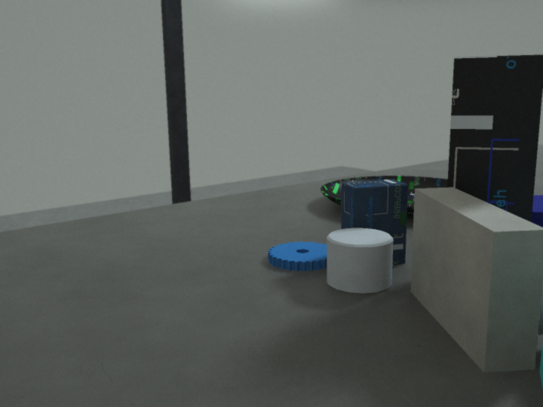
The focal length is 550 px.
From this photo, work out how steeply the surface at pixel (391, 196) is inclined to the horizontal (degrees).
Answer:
90 deg
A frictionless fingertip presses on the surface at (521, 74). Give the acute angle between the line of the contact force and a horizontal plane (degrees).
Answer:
0 deg
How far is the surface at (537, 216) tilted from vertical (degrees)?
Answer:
1 deg
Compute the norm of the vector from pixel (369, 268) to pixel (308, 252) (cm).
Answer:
8.4 cm
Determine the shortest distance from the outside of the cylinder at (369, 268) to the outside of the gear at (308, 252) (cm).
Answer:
1.4 cm
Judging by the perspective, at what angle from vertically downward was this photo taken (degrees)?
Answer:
78 deg
